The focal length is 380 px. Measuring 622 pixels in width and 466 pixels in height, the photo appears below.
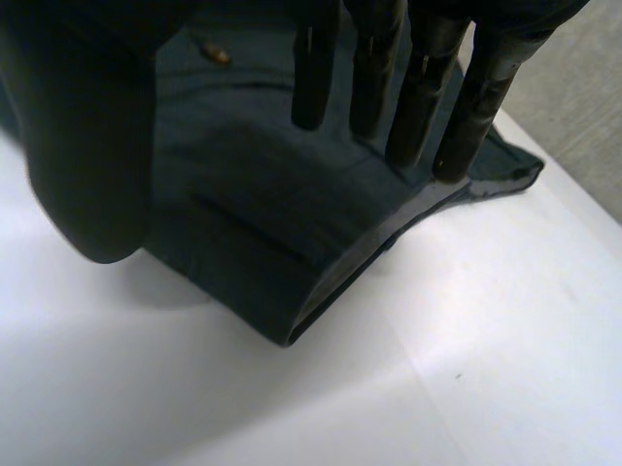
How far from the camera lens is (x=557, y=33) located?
0.59 meters

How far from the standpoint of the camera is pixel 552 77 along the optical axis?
0.60m

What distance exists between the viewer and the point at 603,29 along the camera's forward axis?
54.6 cm

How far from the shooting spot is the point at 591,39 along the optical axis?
556 millimetres

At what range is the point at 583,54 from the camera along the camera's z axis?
1.849 ft

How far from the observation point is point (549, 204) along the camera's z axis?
46.3 cm

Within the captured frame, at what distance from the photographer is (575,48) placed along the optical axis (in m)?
0.57

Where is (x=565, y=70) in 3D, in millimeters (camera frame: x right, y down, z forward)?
(396, -246, 583)

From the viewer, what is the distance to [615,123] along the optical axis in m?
0.54

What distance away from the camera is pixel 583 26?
56.3 cm
